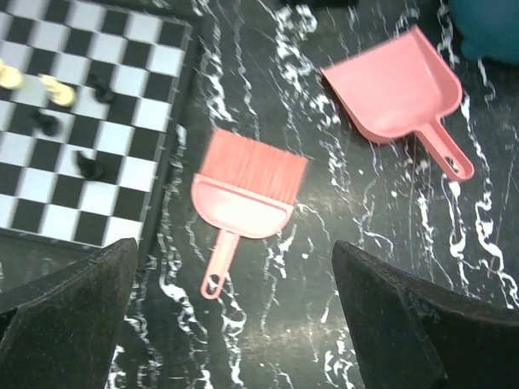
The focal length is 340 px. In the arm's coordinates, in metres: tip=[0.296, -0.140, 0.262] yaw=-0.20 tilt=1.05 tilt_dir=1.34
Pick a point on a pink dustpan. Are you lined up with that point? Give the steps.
Pink dustpan: pixel (396, 89)
Where the gripper would land if lowered straight down: (222, 259)
Offset right in the picture ≈ 0.220 m
Offset up in the picture ≈ 0.218 m
Picture right, in the arm's axes = (cos(yaw), sin(yaw)) = (cos(-0.20), sin(-0.20)) = (0.980, -0.199)
Picture up, in the arm's axes = (-sin(yaw), cos(yaw)) = (0.199, 0.980)
Move = offset right × picture right + offset up × picture up = 0.220 × (0.980, -0.199) + 0.218 × (0.199, 0.980) = (0.259, 0.170) m
Target = tip + move = (0.296, -0.140) + (0.259, 0.170) = (0.555, 0.030) m
Length of the move = √(0.259² + 0.170²) = 0.310 m
Lined up (within 0.02 m)? 0.310 ≥ 0.02, so no
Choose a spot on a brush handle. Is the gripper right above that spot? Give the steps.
Brush handle: pixel (226, 240)
Where the gripper would land if lowered straight down: (222, 259)
Offset right in the picture ≈ 0.005 m
Offset up in the picture ≈ 0.022 m
Picture right, in the arm's axes = (cos(yaw), sin(yaw)) = (cos(-0.20), sin(-0.20)) = (0.980, -0.199)
Picture up, in the arm's axes = (-sin(yaw), cos(yaw)) = (0.199, 0.980)
Move = offset right × picture right + offset up × picture up = 0.005 × (0.980, -0.199) + 0.022 × (0.199, 0.980) = (0.009, 0.021) m
Target = tip + move = (0.296, -0.140) + (0.009, 0.021) = (0.305, -0.119) m
Length of the move = √(0.009² + 0.021²) = 0.023 m
Lined up (within 0.02 m)? 0.023 ≥ 0.02, so no
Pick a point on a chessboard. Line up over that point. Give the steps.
Chessboard: pixel (31, 193)
Where the gripper would land if lowered straight down: (222, 259)
Offset right in the picture ≈ -0.215 m
Offset up in the picture ≈ 0.070 m
Picture right, in the arm's axes = (cos(yaw), sin(yaw)) = (cos(-0.20), sin(-0.20)) = (0.980, -0.199)
Picture up, in the arm's axes = (-sin(yaw), cos(yaw)) = (0.199, 0.980)
Move = offset right × picture right + offset up × picture up = -0.215 × (0.980, -0.199) + 0.070 × (0.199, 0.980) = (-0.197, 0.111) m
Target = tip + move = (0.296, -0.140) + (-0.197, 0.111) = (0.099, -0.029) m
Length of the move = √((-0.197)² + 0.111²) = 0.226 m
Lined up already (within 0.02 m)? 0.226 ≥ 0.02, so no
